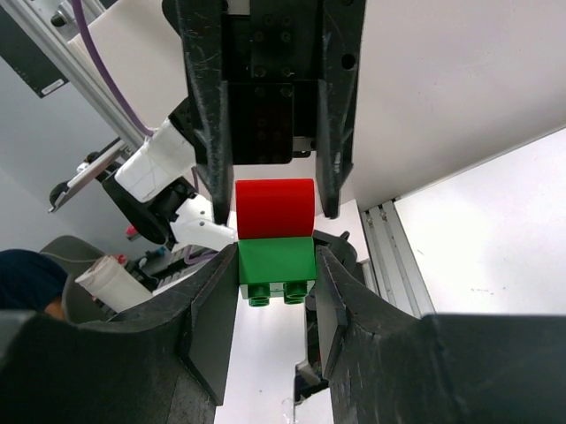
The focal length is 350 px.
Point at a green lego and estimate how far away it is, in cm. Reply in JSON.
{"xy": [278, 267], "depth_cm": 13.9}
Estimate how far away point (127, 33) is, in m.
0.57
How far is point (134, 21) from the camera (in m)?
0.56
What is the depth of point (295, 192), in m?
0.14
